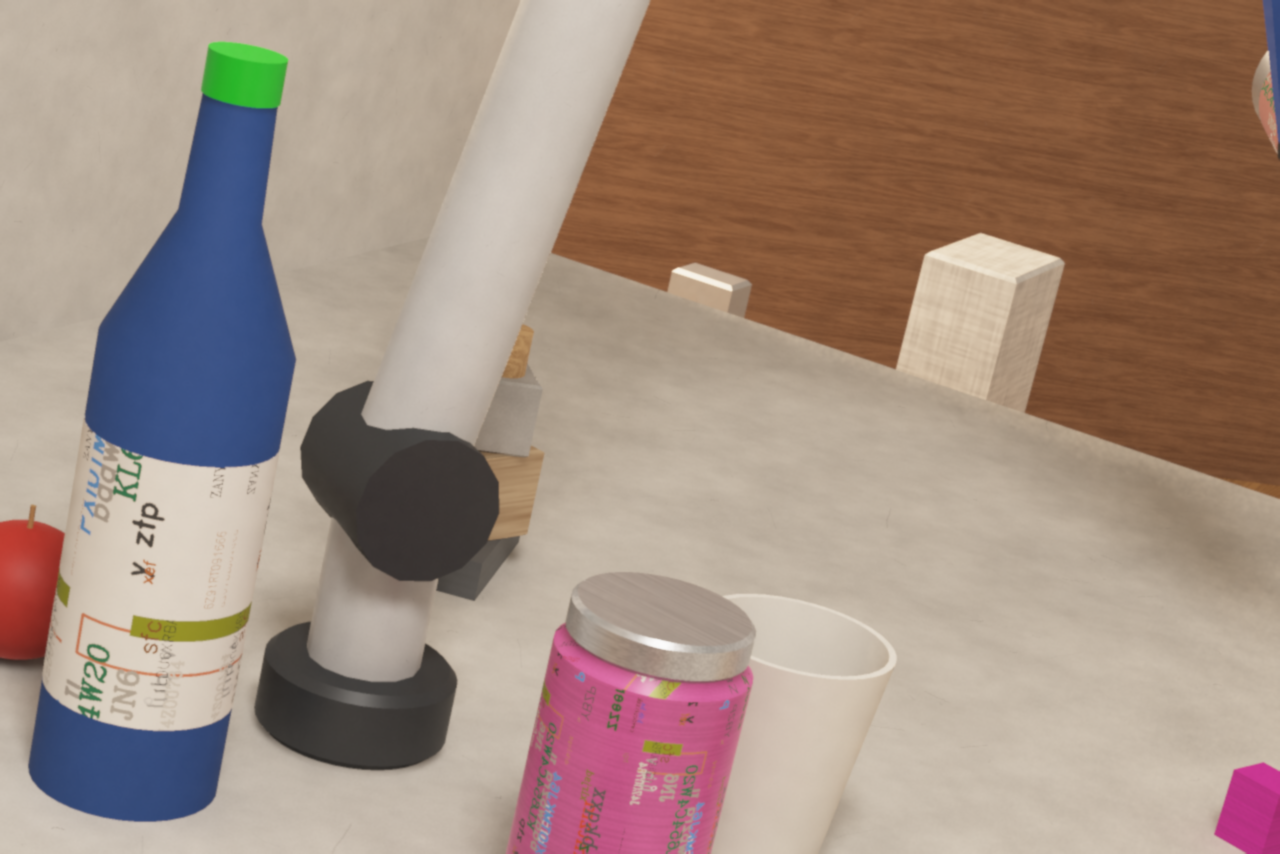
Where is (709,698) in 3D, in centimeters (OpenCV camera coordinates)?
(2.5, 9.9, 100.9)

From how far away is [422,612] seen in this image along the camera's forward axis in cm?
117.7

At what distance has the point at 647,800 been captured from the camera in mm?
1014

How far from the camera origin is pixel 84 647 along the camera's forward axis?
1067 millimetres

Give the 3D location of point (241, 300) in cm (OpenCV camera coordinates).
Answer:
(-14.9, -4.7, 103.6)

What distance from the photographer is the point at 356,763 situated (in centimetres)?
116.6

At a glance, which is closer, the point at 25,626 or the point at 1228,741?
the point at 25,626

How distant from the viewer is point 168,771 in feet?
3.554

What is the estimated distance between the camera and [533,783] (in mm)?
1036

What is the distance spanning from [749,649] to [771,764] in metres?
0.115

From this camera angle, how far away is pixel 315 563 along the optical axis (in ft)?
4.533

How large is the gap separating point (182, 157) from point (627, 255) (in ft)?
8.802

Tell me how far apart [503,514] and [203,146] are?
0.415 meters

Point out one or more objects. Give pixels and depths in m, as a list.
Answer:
- cup (799, 724): 1.115 m

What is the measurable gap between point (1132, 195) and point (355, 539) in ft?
11.668

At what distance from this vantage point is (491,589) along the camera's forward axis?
1399 mm

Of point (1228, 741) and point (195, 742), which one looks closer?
point (195, 742)

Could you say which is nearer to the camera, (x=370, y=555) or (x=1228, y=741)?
(x=370, y=555)
